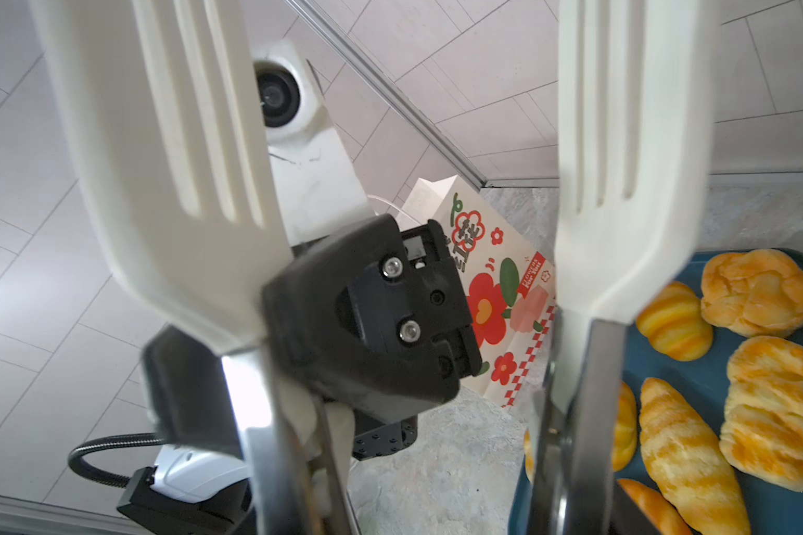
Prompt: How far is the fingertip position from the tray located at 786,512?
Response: Right now, the tray located at 786,512 is 371 mm from the gripper tips.

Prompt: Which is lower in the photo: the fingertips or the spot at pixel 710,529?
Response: The spot at pixel 710,529 is lower in the photo.

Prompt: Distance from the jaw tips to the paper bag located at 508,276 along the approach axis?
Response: The along-axis distance from the fingertips to the paper bag located at 508,276 works out to 363 mm.

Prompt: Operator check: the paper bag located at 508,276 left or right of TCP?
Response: To line up with the paper bag located at 508,276, the gripper must shift right.

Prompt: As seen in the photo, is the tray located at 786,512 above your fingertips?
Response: No.

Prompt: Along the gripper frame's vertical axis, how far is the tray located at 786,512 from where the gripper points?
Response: In the gripper's frame, the vertical correction needed to align with the tray located at 786,512 is 217 mm down.

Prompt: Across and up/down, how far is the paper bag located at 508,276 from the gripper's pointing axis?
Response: The sideways and vertical offset from the gripper's axis to the paper bag located at 508,276 is 106 mm right and 171 mm down.

